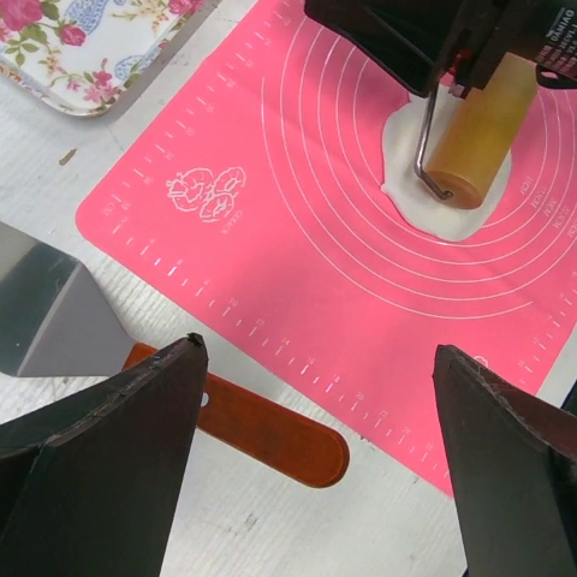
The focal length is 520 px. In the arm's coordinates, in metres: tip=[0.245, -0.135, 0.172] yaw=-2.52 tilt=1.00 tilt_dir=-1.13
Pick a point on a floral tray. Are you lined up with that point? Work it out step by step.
Floral tray: pixel (73, 47)
Going straight down, the gripper lands at: (252, 345)
Gap right in the image: about -0.105 m
Gap up in the image: about 0.168 m
Image right, in the arm's axes = (cos(yaw), sin(yaw)) = (cos(-2.52), sin(-2.52)) = (-0.813, -0.582)
Image up, in the arm's axes = (-sin(yaw), cos(yaw)) = (0.582, -0.813)
Move = gap right * image right + gap up * image up = -0.105 * (-0.813, -0.582) + 0.168 * (0.582, -0.813) = (0.183, -0.075) m
Target = tip + move = (0.245, -0.135) + (0.183, -0.075) = (0.428, -0.210) m
Length of the move = sqrt(0.183^2 + (-0.075)^2) = 0.198 m
Lined up (within 0.02 m)? 0.198 >= 0.02, so no
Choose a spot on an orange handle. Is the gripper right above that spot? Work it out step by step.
Orange handle: pixel (301, 447)
Going straight down, the gripper lands at: (252, 345)
Gap right in the image: about 0.011 m
Gap up in the image: about -0.041 m
Image right, in the arm's axes = (cos(yaw), sin(yaw)) = (cos(-2.52), sin(-2.52)) = (-0.813, -0.582)
Image up, in the arm's axes = (-sin(yaw), cos(yaw)) = (0.582, -0.813)
Move = gap right * image right + gap up * image up = 0.011 * (-0.813, -0.582) + (-0.041) * (0.582, -0.813) = (-0.033, 0.027) m
Target = tip + move = (0.245, -0.135) + (-0.033, 0.027) = (0.212, -0.108) m
Length of the move = sqrt((-0.033)^2 + 0.027^2) = 0.043 m
Lined up (within 0.02 m)? 0.043 >= 0.02, so no
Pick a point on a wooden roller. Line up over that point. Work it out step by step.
Wooden roller: pixel (467, 159)
Going straight down, the gripper lands at: (252, 345)
Gap right in the image: about 0.122 m
Gap up in the image: about 0.113 m
Image right, in the arm's axes = (cos(yaw), sin(yaw)) = (cos(-2.52), sin(-2.52)) = (-0.813, -0.582)
Image up, in the arm's axes = (-sin(yaw), cos(yaw)) = (0.582, -0.813)
Move = gap right * image right + gap up * image up = 0.122 * (-0.813, -0.582) + 0.113 * (0.582, -0.813) = (-0.033, -0.163) m
Target = tip + move = (0.245, -0.135) + (-0.033, -0.163) = (0.212, -0.298) m
Length of the move = sqrt((-0.033)^2 + (-0.163)^2) = 0.166 m
Lined up before moving (within 0.02 m)? 0.166 >= 0.02, so no
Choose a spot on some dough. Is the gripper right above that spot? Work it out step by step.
Dough: pixel (448, 222)
Going straight down, the gripper lands at: (252, 345)
Gap right in the image: about 0.127 m
Gap up in the image: about 0.081 m
Image right, in the arm's axes = (cos(yaw), sin(yaw)) = (cos(-2.52), sin(-2.52)) = (-0.813, -0.582)
Image up, in the arm's axes = (-sin(yaw), cos(yaw)) = (0.582, -0.813)
Move = gap right * image right + gap up * image up = 0.127 * (-0.813, -0.582) + 0.081 * (0.582, -0.813) = (-0.056, -0.140) m
Target = tip + move = (0.245, -0.135) + (-0.056, -0.140) = (0.189, -0.275) m
Length of the move = sqrt((-0.056)^2 + (-0.140)^2) = 0.151 m
Lined up (within 0.02 m)? 0.151 >= 0.02, so no
